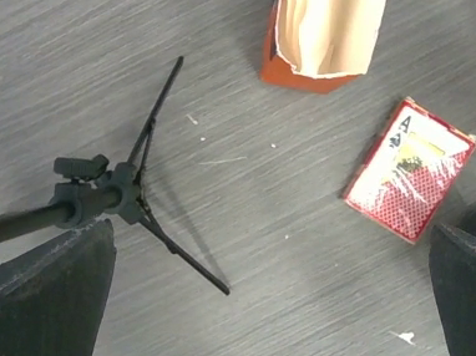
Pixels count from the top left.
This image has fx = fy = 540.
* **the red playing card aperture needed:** 69 mm
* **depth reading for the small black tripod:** 350 mm
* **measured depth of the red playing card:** 411 mm
